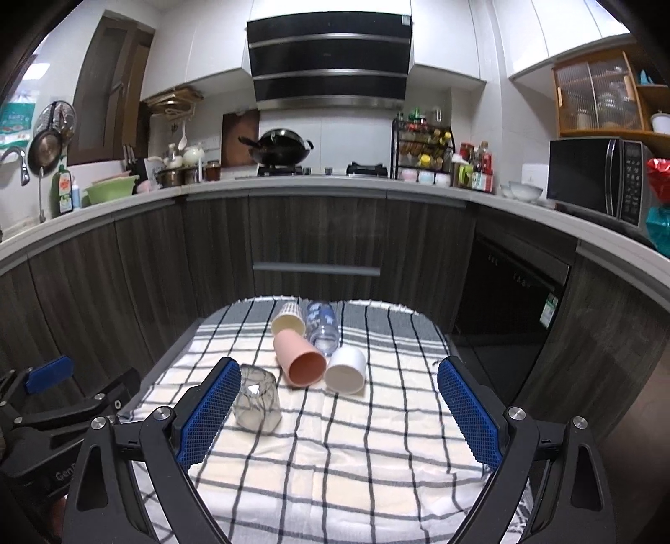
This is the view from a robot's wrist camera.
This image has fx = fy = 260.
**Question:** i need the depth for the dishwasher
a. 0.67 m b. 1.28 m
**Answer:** a

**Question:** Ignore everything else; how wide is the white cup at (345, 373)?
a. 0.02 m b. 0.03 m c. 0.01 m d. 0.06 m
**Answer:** d

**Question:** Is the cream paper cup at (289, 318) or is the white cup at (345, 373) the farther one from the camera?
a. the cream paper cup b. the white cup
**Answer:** a

